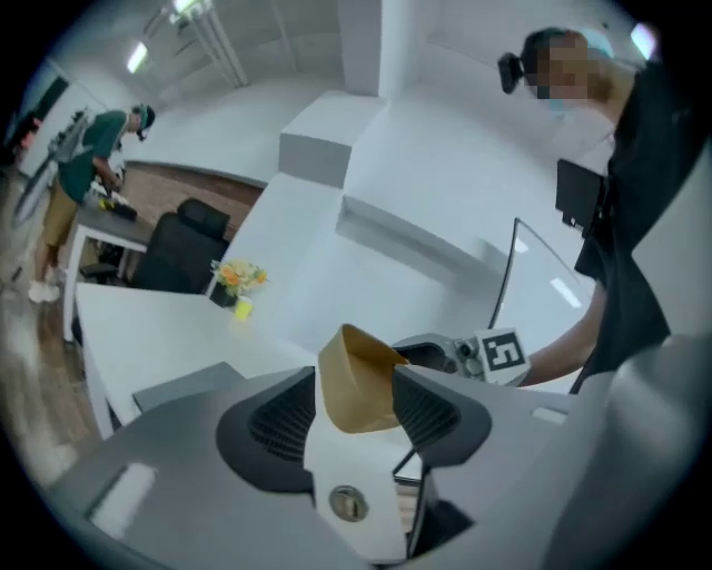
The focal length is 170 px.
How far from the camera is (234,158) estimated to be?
87.3 centimetres

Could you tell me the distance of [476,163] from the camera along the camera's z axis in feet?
2.613

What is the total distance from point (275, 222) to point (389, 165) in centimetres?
66.6

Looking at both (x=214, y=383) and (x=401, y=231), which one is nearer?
(x=214, y=383)

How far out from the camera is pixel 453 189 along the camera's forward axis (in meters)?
0.769

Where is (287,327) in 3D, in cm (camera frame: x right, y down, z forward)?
(-36.5, 23.3, 85.6)

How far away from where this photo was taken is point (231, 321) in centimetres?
52.9

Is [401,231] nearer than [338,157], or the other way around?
[338,157]

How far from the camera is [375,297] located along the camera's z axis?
34.42 inches

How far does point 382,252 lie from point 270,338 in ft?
2.230

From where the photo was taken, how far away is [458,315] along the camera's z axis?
2.826 ft

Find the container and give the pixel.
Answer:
[359, 383]

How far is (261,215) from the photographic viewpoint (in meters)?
0.738

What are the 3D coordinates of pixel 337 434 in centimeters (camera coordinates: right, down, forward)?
(-3.9, 32.6, 29.2)

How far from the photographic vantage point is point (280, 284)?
691mm

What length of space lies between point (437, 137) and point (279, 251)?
1.191 metres

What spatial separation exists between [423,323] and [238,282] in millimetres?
866
